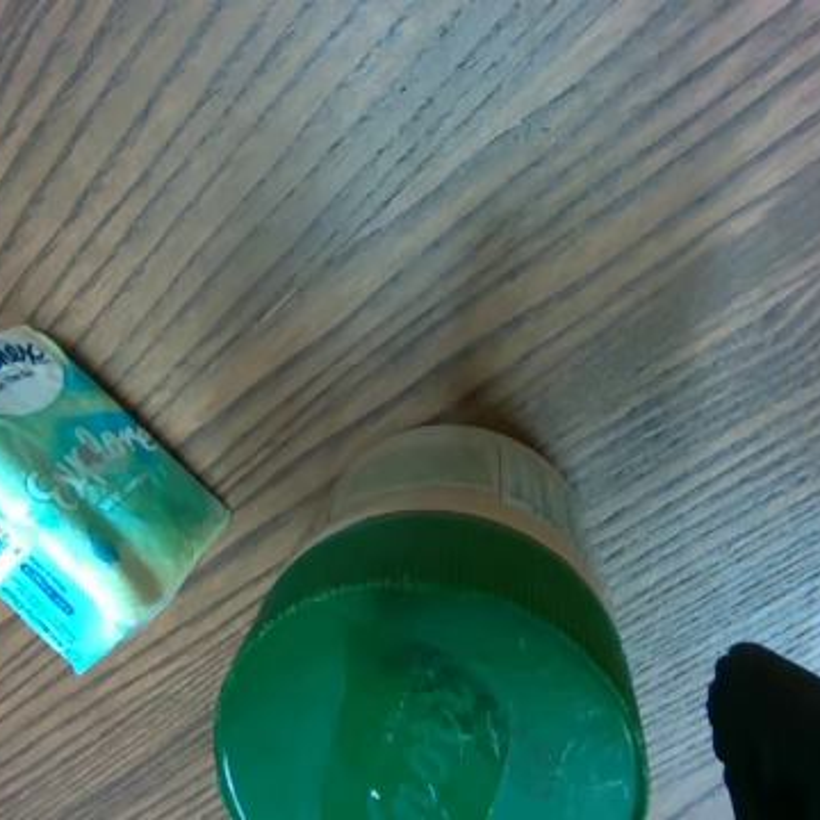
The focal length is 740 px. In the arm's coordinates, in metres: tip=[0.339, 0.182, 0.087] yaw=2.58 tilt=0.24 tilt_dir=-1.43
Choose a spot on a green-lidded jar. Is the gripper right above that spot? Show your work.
Green-lidded jar: at (429, 695)
Going straight down, the gripper lands at: (369, 638)
Error right in the image ≈ 0.008 m
Error up in the image ≈ -0.008 m
Image right, in the arm's axes = (cos(yaw), sin(yaw)) = (cos(2.58), sin(2.58)) = (-0.846, 0.533)
Image up, in the arm's axes = (-sin(yaw), cos(yaw)) = (-0.533, -0.846)
Move = error right · image right + error up · image up = 0.008 · (-0.846, 0.533) + (-0.008) · (-0.533, -0.846) = (-0.003, 0.011) m
New position = tip + move = (0.339, 0.182) + (-0.003, 0.011) = (0.336, 0.193) m
Distance to move = √((-0.003)² + 0.011²) = 0.011 m
Lined up (within 0.02 m)? 0.011 < 0.02, so yes
